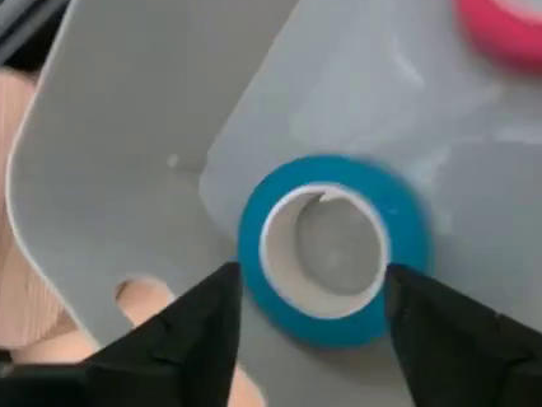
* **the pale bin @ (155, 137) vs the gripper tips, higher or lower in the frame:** higher
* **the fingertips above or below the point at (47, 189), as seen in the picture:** below
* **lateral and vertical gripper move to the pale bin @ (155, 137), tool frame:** left 0.051 m, up 0.028 m
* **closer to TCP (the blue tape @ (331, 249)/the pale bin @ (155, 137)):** the blue tape
